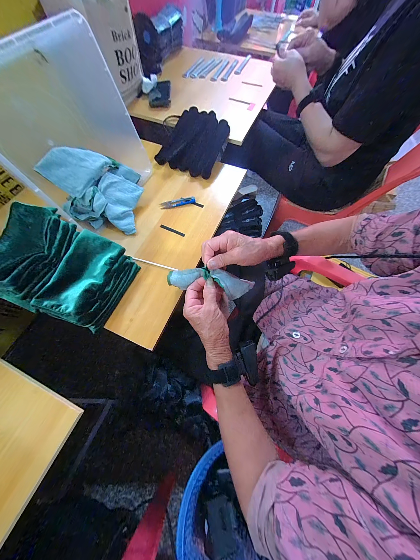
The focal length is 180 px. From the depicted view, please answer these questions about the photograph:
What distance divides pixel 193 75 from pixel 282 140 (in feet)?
1.54

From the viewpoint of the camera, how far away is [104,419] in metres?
0.69

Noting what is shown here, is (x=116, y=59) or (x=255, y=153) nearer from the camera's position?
(x=116, y=59)

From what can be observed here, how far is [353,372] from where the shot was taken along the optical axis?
229 mm

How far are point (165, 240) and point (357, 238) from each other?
0.43m

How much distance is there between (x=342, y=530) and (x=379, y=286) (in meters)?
0.28

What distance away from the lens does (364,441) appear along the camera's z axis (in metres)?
0.17

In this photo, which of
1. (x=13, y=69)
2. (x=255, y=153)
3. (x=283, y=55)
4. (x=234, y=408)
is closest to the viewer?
(x=234, y=408)

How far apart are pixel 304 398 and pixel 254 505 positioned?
143mm

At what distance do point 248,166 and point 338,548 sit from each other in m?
0.96

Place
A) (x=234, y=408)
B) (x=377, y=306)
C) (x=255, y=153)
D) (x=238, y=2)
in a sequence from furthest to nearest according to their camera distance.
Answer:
(x=238, y=2) > (x=255, y=153) > (x=234, y=408) > (x=377, y=306)

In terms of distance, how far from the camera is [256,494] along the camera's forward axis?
0.766 ft

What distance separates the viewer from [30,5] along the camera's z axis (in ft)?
1.54

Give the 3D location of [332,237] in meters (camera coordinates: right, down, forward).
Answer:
(0.249, -0.086, 0.368)

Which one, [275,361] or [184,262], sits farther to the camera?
[184,262]

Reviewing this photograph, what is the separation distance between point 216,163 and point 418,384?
0.65m

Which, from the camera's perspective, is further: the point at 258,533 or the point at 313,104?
the point at 313,104

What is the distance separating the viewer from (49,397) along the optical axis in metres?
0.31

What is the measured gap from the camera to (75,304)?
336 millimetres

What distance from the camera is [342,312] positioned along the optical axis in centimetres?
31.4

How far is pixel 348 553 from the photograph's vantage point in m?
0.15

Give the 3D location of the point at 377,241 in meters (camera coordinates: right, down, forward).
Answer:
(0.291, -0.066, 0.314)

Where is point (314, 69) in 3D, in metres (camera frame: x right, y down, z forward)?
(0.329, -0.660, 0.567)
